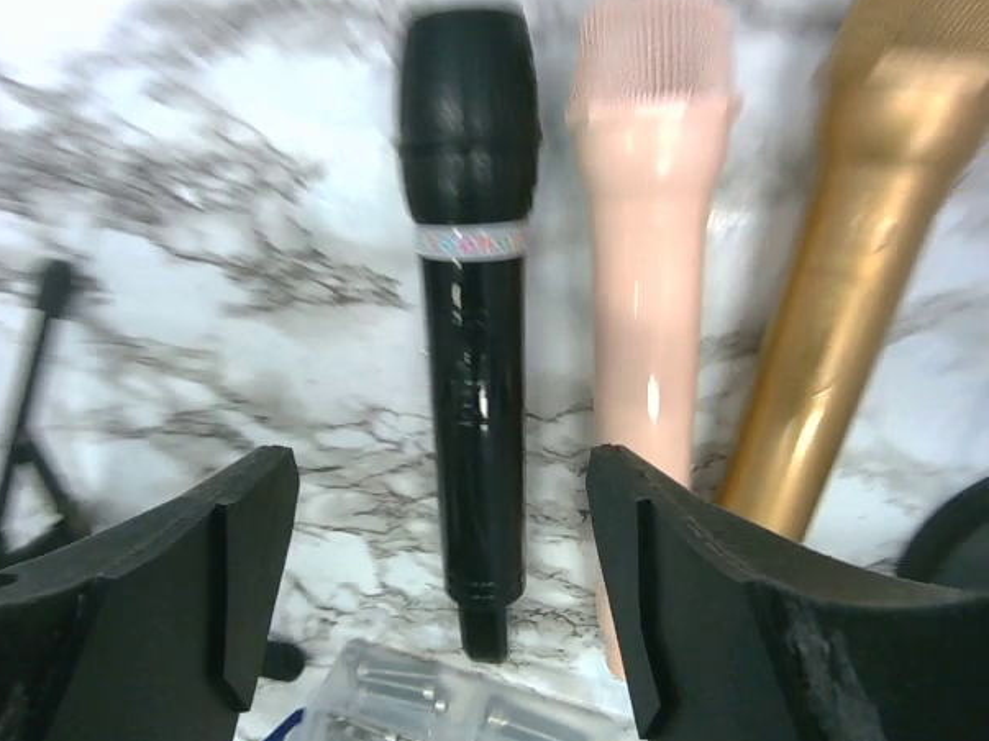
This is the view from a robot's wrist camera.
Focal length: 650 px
If a tracker's offset is estimated x minus true x (rightward positive), and it put the estimate on the gold microphone at pixel (907,69) when the truth was the pale pink microphone at pixel (651,110), is the offset positive or negative?
(A) positive
(B) negative
Answer:
A
Taking max over x of the image's centre point and the pale pink microphone at pixel (651,110), which would be picked, the centre or the object?
(A) the object
(B) the centre
Answer:
A
To tow the gold microphone at pixel (907,69) toward the nearer side edge of the picture, do you pull it right?
(A) yes
(B) no
Answer:
A
